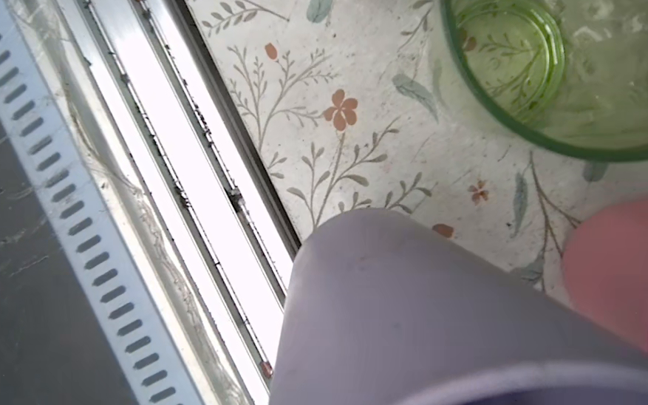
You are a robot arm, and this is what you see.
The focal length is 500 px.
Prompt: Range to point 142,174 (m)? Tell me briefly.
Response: Maybe 0.285 m.

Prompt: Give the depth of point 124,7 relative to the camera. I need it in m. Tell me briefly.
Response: The camera is 0.279 m from point 124,7.

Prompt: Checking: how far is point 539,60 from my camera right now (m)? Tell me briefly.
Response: Approximately 0.259 m.

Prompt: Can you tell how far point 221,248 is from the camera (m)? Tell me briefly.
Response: Maybe 0.284 m.

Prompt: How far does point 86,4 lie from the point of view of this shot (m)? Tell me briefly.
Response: It's about 0.289 m away.

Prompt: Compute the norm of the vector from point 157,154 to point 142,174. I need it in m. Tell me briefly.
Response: I'd say 0.014 m.

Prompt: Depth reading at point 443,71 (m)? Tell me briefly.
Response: 0.263 m from the camera.

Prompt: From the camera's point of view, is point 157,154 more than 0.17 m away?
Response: Yes.

